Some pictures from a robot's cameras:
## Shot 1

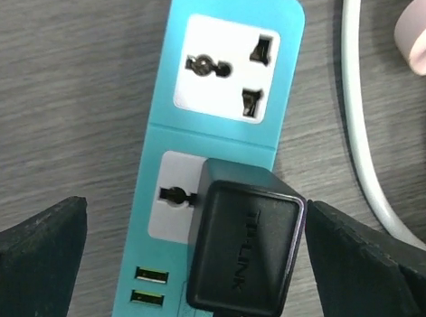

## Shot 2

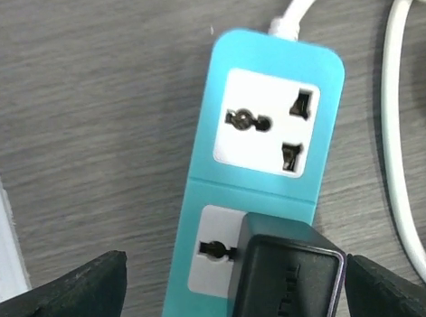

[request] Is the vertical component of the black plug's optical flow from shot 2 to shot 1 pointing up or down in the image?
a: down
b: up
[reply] b: up
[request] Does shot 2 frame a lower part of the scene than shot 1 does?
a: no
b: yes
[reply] a: no
